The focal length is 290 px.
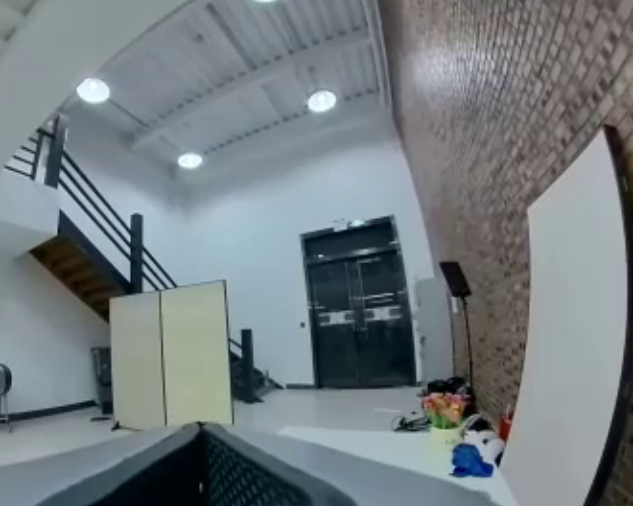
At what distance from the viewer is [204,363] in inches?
110.18

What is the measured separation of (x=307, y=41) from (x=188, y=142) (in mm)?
3616

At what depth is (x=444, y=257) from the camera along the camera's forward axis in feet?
15.386

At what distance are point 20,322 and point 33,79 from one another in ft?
12.348

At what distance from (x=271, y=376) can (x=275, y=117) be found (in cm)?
584.4

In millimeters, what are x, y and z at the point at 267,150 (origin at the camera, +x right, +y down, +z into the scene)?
(-1062, -2462, 6804)

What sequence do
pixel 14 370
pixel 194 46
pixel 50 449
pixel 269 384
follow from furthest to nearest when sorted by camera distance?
1. pixel 269 384
2. pixel 194 46
3. pixel 14 370
4. pixel 50 449

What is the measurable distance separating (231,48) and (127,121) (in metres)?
2.792

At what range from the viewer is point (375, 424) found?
334.1cm

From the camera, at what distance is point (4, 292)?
2422 millimetres

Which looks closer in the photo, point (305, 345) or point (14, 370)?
point (14, 370)

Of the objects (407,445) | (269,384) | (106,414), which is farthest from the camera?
(269,384)

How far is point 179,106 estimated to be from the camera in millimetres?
5348

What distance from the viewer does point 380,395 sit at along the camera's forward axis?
15.883 feet

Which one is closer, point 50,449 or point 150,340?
point 50,449

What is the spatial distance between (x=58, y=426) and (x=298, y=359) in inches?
179.00

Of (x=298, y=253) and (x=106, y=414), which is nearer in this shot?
(x=106, y=414)

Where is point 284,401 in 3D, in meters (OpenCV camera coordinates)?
(-0.422, 2.555, 4.673)

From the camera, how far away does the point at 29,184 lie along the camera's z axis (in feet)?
7.143

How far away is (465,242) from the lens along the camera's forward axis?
3470 millimetres

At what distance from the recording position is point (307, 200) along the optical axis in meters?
6.541

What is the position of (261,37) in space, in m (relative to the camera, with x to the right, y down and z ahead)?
(-0.670, -3.775, 4.516)

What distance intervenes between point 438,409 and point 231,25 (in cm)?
555.8
